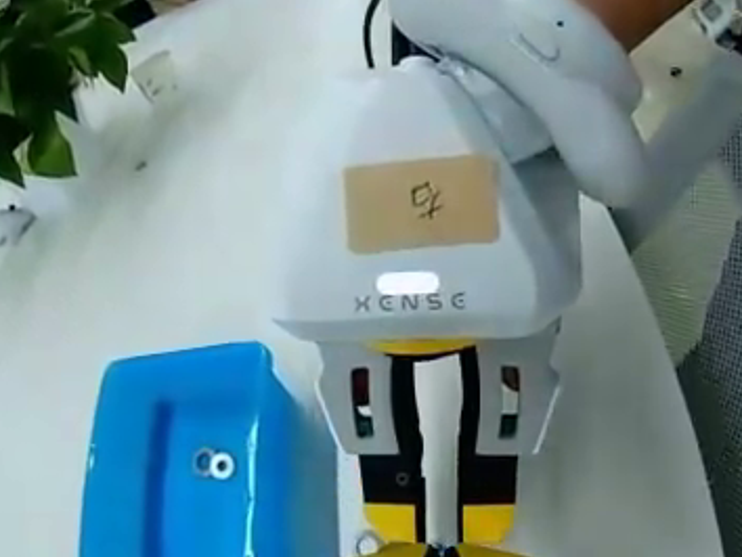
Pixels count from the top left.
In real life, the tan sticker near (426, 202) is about 0.025m long.
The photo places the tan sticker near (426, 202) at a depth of 0.070m.
